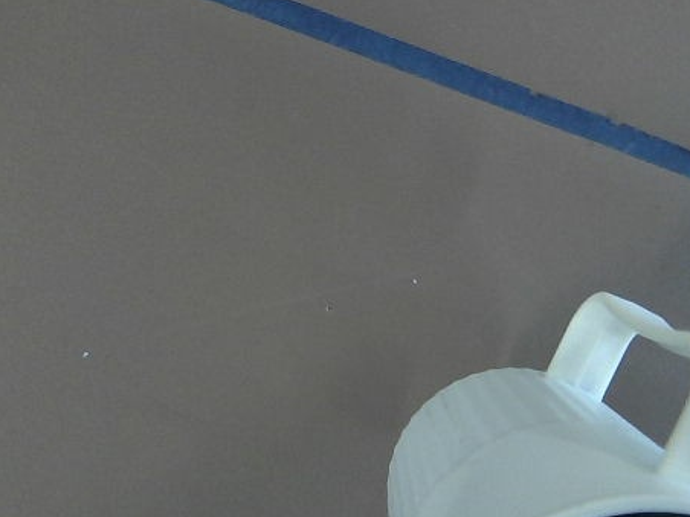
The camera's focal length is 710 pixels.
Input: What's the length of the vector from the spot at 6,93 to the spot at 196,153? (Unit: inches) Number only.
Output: 2.7
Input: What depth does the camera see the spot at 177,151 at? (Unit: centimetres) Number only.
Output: 25.9
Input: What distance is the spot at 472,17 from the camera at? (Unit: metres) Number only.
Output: 0.257
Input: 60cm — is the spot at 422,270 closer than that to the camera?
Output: yes
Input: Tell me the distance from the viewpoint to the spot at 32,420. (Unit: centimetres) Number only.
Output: 26.9
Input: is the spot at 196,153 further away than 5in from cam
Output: yes
